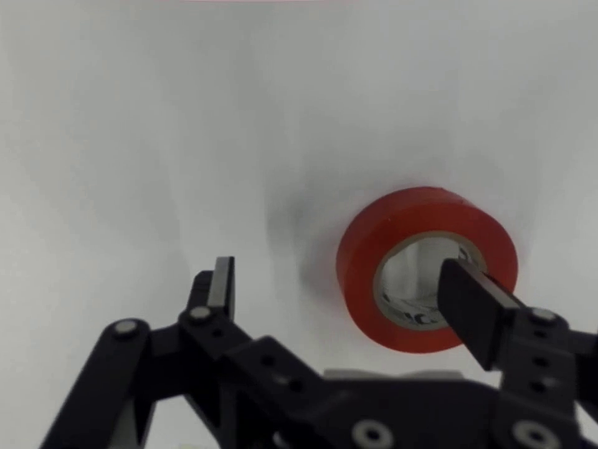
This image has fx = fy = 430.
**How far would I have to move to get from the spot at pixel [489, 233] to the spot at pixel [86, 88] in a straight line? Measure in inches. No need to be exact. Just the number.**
6

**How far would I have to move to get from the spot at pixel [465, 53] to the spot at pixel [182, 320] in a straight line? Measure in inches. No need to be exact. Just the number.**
5

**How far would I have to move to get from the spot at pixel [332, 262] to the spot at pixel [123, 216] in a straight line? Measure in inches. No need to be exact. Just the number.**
4

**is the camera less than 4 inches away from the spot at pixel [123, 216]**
no

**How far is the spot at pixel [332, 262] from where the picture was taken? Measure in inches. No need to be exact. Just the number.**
7

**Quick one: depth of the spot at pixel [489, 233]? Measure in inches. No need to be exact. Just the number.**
7

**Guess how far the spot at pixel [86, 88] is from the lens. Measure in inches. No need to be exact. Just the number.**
6

